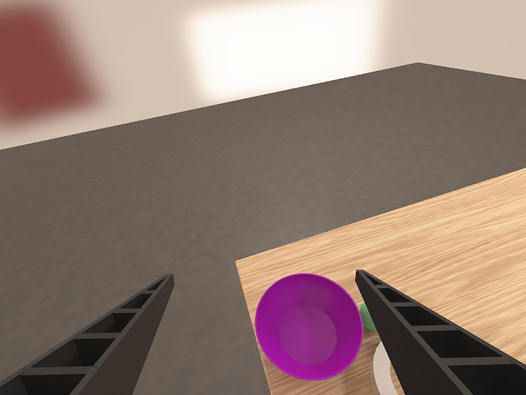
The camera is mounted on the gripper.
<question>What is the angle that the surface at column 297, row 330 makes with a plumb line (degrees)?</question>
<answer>approx. 90 degrees</answer>
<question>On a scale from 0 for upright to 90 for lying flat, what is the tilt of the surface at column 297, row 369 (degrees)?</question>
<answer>approx. 37 degrees</answer>
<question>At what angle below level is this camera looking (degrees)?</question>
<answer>approx. 37 degrees</answer>
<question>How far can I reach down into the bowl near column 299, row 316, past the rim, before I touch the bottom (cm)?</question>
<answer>approx. 4.4 cm</answer>
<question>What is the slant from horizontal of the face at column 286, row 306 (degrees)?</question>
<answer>approx. 50 degrees</answer>
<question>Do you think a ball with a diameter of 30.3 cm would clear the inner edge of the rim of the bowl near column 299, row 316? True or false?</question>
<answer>false</answer>
